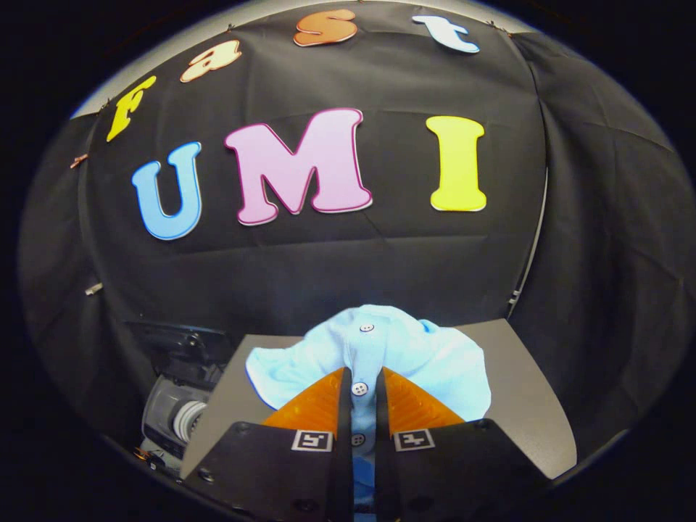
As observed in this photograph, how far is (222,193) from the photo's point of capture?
567mm

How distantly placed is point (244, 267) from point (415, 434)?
26.13 inches

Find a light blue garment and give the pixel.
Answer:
[432, 362]

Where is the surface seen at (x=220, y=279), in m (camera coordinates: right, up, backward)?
(-0.389, -0.060, -0.651)

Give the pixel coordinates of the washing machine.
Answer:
[178,413]

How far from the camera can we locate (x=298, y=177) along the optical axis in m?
0.556

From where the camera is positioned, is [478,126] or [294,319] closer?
[478,126]

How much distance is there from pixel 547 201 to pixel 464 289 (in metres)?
0.448

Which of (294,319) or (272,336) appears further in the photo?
(294,319)

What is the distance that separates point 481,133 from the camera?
1.593ft

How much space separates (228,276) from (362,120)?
0.614 meters

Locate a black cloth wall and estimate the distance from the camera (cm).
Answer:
[359,268], 64.4 cm

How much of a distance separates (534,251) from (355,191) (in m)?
0.645

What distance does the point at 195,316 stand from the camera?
69.9 centimetres

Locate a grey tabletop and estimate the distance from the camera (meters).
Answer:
(526, 391), 0.154 meters

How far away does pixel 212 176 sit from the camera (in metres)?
0.547

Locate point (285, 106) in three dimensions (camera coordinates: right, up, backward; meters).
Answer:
(-0.172, 0.463, -0.476)

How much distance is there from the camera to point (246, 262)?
0.634m

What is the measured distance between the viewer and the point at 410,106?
47.0 cm

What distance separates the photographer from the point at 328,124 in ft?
1.637

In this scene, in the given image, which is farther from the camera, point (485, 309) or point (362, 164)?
point (485, 309)
